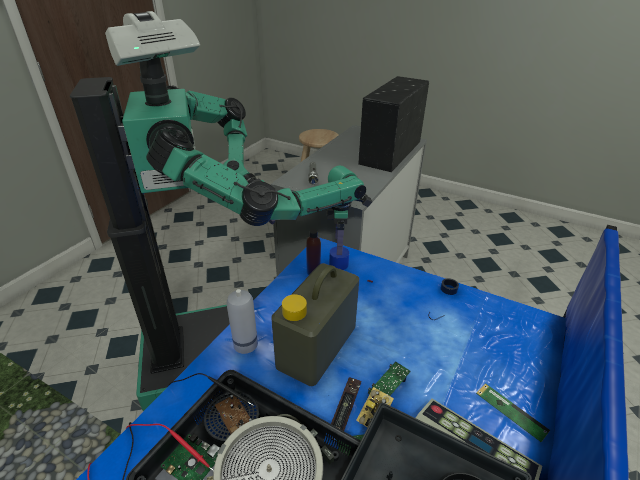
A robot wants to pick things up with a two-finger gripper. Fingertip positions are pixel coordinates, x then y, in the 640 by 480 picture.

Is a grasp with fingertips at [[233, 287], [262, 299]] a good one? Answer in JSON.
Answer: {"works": false, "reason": "slips"}

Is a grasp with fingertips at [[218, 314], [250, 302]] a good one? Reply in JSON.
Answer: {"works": false, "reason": "finger_hits_object"}

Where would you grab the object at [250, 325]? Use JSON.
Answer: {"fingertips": [[224, 306], [255, 295]]}

